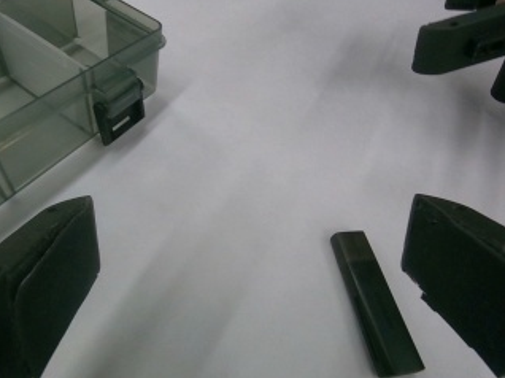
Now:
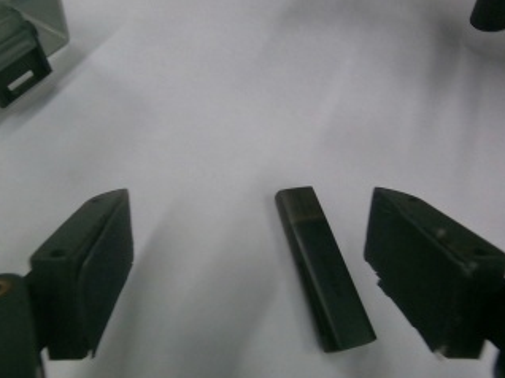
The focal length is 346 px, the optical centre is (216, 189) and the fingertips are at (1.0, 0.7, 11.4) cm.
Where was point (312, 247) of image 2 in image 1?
[366, 284]
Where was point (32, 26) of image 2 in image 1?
[141, 82]
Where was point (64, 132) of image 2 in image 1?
[153, 169]
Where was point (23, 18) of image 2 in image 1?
[136, 76]
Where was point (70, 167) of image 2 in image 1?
[159, 200]
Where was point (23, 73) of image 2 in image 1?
[123, 118]
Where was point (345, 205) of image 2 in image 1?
[391, 249]
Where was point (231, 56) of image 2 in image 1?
[288, 110]
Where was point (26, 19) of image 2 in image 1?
[137, 77]
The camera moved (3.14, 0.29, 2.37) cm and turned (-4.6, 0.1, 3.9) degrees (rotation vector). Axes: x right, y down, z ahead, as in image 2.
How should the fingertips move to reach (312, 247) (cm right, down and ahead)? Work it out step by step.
Same point in image 1: (366, 284)
Lens distortion: small
Corrected for the turn = (366, 284) rotated by (4.6, -0.1, -3.9) degrees = (368, 245)
Shift in x = 368 - 312 = 56 px
Pixels from centre = 368 - 216 = 152 px
Depth = (focal length · move right - pixels from centre · move ahead) / shift = (346 · 3.14 - 152 · 2.37) / 56 = (1086.44 - 360.24) / 56 = 726.2 / 56 = 13.0 cm
Right of the camera = (x - centre x) · depth / focal length = (312 - 216) · 13.0 / 346 = 3.6 cm
Down from the camera = (y - centre y) · depth / focal length = (247 - 189) · 13.0 / 346 = 2.2 cm
From the fingertips = (right, down, depth) - fingertips = (3.6, 2.2, 13.0) - (1.0, 0.7, 11.4) = (2.6, 1.5, 1.6) cm
If I closed now, would that point be between the fingertips? no
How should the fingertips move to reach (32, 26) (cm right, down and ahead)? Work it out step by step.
Same point in image 1: (141, 82)
Lens distortion: small
Corrected for the turn = (141, 82) rotated by (4.6, -0.1, -3.9) degrees = (130, 56)
Shift in x = 130 - 32 = 98 px
Pixels from centre = 130 - 216 = -86 px
Depth = (focal length · move right - pixels from centre · move ahead) / shift = (346 · 3.14 - (-86) · 2.37) / 98 = (1086.44 - (-203.82)) / 98 = 1290.26 / 98 = 13.2 cm
Right of the camera = (x - centre x) · depth / focal length = (32 - 216) · 13.2 / 346 = -7.0 cm
Down from the camera = (y - centre y) · depth / focal length = (26 - 189) · 13.2 / 346 = -6.2 cm
From the fingertips = (right, down, depth) - fingertips = (-7.0, -6.2, 13.2) - (1.0, 0.7, 11.4) = (-8.0, -6.9, 1.8) cm
If I closed now, would that point be between the fingertips? no
